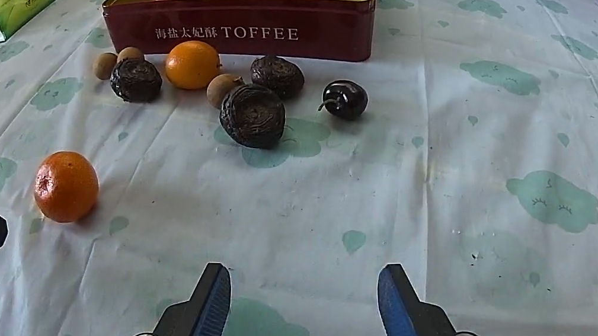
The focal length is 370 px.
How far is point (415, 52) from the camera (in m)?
0.281
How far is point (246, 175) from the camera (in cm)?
20.4
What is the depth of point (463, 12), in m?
0.336
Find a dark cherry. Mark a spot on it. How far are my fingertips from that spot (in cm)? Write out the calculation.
Where the fingertips would meet: at (307, 279), depth ≈ 12.9 cm
Dark cherry: at (342, 98), depth ≈ 21.7 cm
Forward = object depth - fingertip depth = 21.7 - 12.9 = 8.8 cm
Right of the fingertips ≈ 2.2 cm
Down from the fingertips ≈ -8.5 cm
Distance = sqrt(forward^2 + right^2 + down^2) = sqrt(8.8^2 + 2.2^2 + (-8.5)^2) = 12.4 cm
